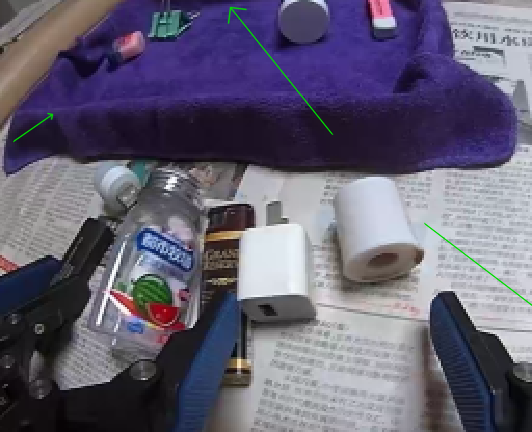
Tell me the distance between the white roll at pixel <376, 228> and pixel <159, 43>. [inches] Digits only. 11.7
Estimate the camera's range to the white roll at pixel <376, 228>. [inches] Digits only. 4.9
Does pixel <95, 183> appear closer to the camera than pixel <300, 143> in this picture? nope
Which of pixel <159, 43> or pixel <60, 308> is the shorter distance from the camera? pixel <60, 308>
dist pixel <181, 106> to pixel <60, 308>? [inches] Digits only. 4.7
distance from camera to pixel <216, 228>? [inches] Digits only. 6.6
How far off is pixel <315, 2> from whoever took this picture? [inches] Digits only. 8.7
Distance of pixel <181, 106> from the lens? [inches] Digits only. 7.3
